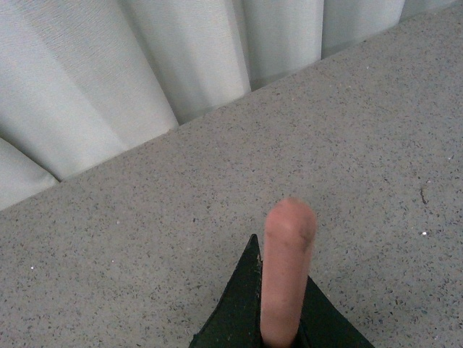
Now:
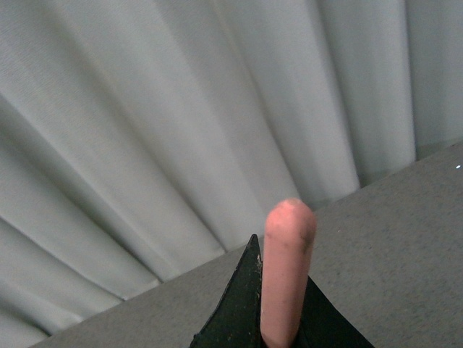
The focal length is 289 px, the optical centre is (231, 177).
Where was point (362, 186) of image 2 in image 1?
[253, 90]
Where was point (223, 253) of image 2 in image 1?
[53, 183]
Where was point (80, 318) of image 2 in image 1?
out of view
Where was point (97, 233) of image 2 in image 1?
out of view
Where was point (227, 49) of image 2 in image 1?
out of view
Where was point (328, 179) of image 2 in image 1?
[207, 75]
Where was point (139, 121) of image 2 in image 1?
out of view
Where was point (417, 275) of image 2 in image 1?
[308, 204]
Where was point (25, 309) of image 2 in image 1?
out of view
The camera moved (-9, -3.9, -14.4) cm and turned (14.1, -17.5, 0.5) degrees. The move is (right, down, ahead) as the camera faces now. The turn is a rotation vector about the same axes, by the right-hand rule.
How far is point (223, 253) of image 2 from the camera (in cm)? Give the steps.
Same point in image 1: (53, 183)
Lens distortion: small
Corrected for the turn = (53, 183) rotated by (-14.1, 17.5, -0.5) degrees = (155, 252)
Disparity in x = 155 - 223 = -68 px
Pixels from centre = 155 - 231 = -76 px
Depth = (focal length * move right - pixels from centre * move ahead) / disparity = (289 * (-9) - (-76) * (-14.4)) / (-68) = (-2601 - 1094.4) / (-68) = -3695.4 / (-68) = 54.3 cm
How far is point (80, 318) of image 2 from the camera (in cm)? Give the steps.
Same point in image 1: out of view, so can't triangulate
Depth ~ 56.4 cm
